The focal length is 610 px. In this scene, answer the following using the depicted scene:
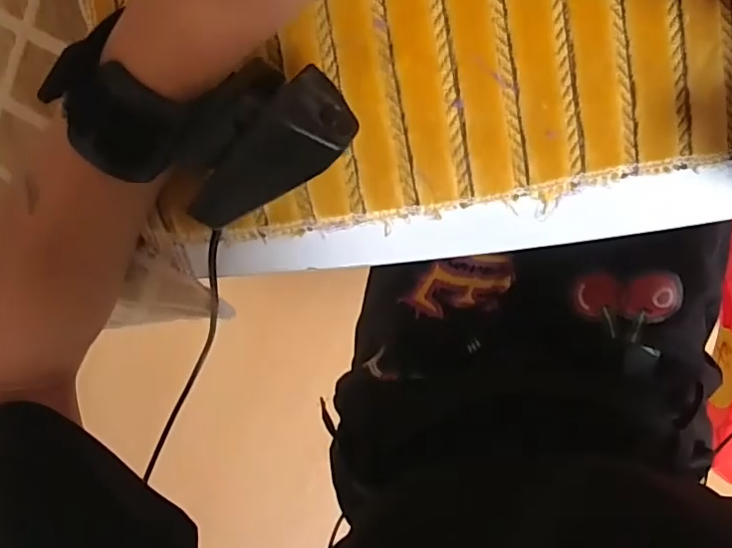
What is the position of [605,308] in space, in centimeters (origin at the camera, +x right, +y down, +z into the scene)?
(16.9, 2.9, 41.5)

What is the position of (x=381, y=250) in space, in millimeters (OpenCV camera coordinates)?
(6, -10, 252)

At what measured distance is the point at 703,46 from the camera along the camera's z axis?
0.188 metres

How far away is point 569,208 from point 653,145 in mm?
42

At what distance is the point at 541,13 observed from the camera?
197mm

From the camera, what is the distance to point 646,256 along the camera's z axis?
1.247 ft

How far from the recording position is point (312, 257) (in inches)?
10.26

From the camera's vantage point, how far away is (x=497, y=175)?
0.226 m

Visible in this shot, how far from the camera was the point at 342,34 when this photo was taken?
0.214m

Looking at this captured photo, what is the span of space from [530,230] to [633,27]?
0.089 metres

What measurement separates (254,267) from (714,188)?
198 millimetres

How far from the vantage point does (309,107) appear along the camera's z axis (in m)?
0.179

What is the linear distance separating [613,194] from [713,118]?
0.050 m

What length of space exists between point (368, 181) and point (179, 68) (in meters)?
0.105

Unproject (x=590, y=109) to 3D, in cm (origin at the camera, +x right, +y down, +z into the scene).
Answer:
(8.2, -6.0, 20.8)

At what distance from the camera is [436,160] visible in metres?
0.227

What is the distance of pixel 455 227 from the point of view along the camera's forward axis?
0.241 meters
